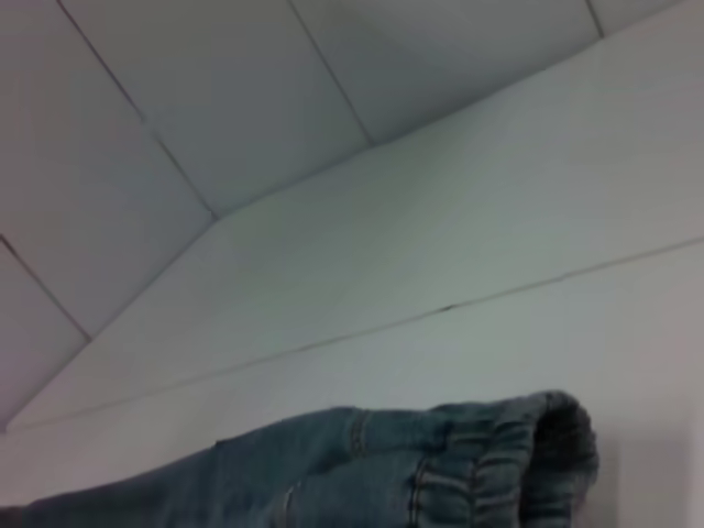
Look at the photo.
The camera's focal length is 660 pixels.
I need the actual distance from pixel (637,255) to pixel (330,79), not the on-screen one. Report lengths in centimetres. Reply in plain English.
Taking depth into account, pixel (637,255) and pixel (330,79) are 72.3 cm apart.
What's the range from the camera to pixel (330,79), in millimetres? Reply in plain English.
Relative to the camera, pixel (330,79) sits at a depth of 1061 mm.
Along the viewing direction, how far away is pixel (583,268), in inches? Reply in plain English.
In this image, the depth of pixel (583,268) is roughly 18.0 in.
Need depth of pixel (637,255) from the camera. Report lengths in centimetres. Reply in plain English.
Measured from the camera, pixel (637,255) is 43.8 cm away.
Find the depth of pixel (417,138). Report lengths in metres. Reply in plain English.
Pixel (417,138) appears at a camera distance of 1.035 m.
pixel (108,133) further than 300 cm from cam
no
